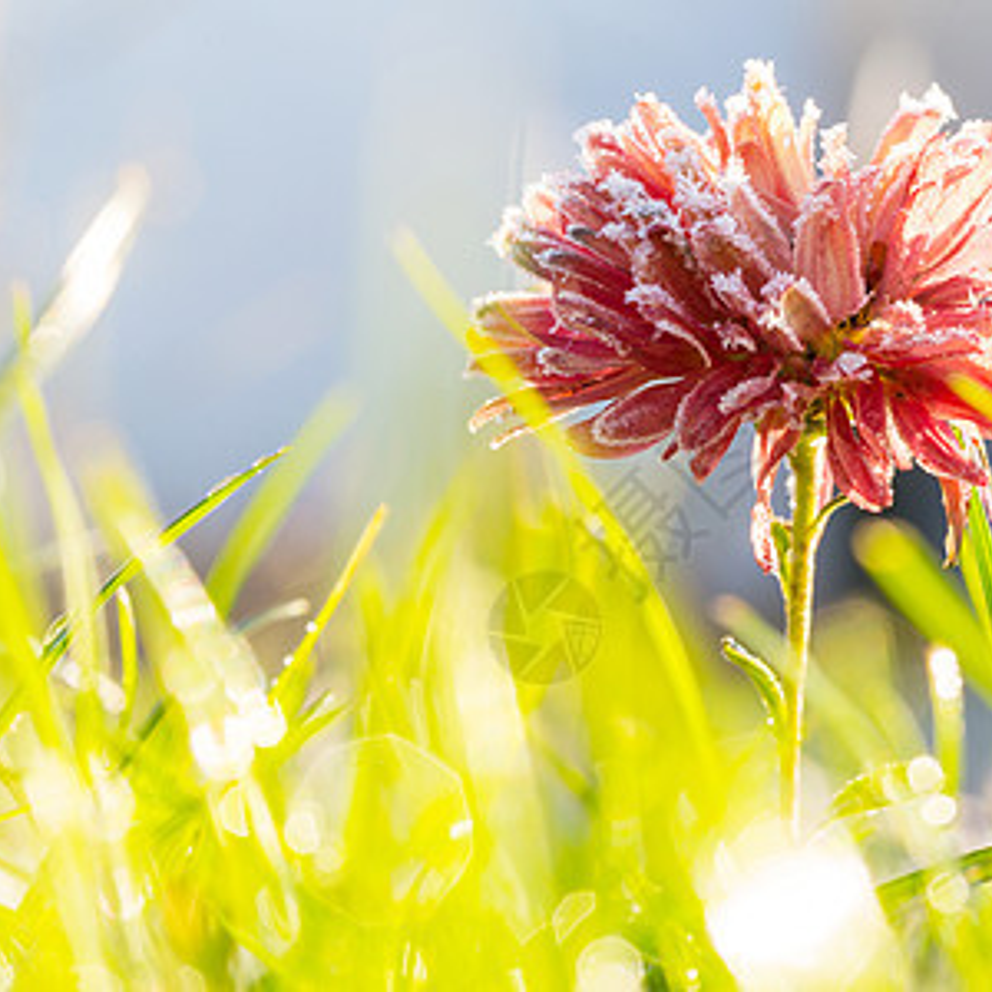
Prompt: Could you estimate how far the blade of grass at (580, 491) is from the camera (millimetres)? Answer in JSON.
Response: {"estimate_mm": 173}

